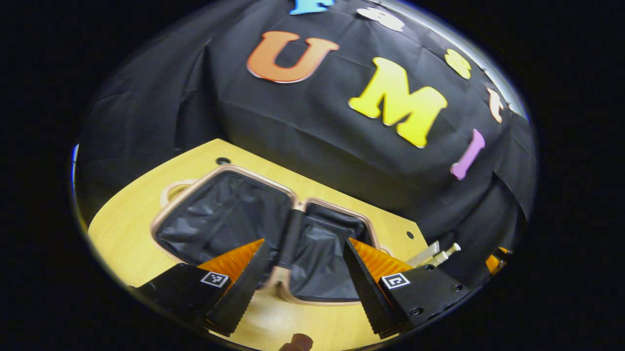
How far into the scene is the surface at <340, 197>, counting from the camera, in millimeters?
589 mm

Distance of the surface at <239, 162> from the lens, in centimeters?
48.1 cm

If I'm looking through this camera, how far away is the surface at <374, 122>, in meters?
0.468 m

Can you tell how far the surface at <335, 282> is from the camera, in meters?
0.257 m

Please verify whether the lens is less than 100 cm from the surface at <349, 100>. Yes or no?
yes

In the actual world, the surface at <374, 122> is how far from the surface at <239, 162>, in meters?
0.486 m

